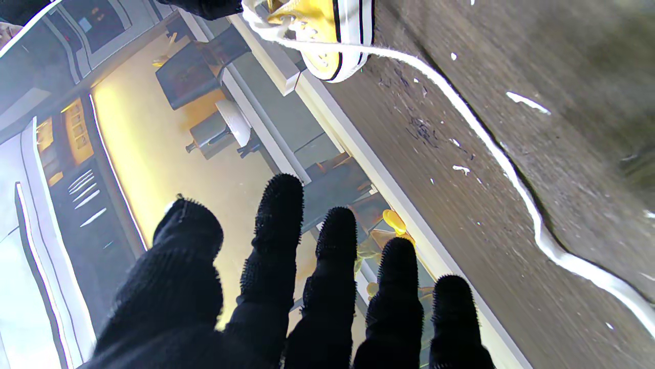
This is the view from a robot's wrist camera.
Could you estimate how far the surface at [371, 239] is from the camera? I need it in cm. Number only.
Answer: 53.6
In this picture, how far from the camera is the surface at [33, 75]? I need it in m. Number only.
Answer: 0.840
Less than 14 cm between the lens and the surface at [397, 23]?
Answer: no
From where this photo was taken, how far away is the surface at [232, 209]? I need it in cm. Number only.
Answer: 61.8
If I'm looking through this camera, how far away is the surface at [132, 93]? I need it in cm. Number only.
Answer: 74.1
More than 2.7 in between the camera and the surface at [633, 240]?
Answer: yes
